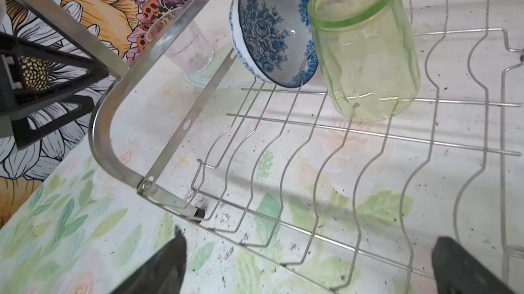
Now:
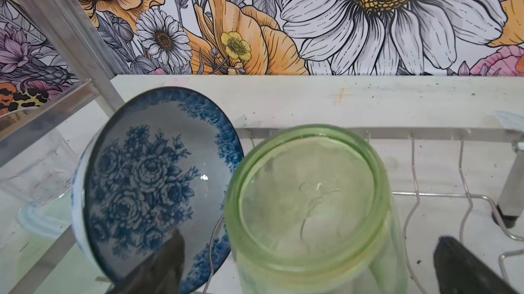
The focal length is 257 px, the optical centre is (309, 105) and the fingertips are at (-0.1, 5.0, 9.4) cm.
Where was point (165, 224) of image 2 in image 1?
[273, 61]
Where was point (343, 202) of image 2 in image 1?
out of view
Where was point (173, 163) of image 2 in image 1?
[273, 26]
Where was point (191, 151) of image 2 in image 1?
[283, 18]
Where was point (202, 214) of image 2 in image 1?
[293, 58]
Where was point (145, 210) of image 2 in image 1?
[261, 51]
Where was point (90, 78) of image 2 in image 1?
out of view
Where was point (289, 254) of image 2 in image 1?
[340, 19]
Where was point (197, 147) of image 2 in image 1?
[286, 15]
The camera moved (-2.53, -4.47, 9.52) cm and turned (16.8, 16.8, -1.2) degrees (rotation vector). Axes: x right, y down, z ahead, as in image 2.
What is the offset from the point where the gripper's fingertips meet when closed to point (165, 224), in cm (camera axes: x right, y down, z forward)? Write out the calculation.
Match in image 1: (273, 61)
Lens distortion: small, but non-square pixels can throw off triangulation
Depth ≈ 18.9 cm
Right of the camera ≈ -10.6 cm
Down from the camera ≈ 8.2 cm
From the fingertips = (right, down, depth) - fingertips = (-10.6, 8.2, 18.9) - (-0.1, 5.0, 9.4) = (-10.5, 3.2, 9.5) cm
Between the fingers? no
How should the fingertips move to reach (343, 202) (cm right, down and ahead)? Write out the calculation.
Match in image 1: out of view, so can't triangulate
Depth ≈ 8.9 cm
Right of the camera ≈ 1.2 cm
Down from the camera ≈ 3.2 cm
From the fingertips = (right, down, depth) - fingertips = (1.2, 3.2, 8.9) - (-0.1, 5.0, 9.4) = (1.3, -1.8, -0.5) cm
Between the fingers? no
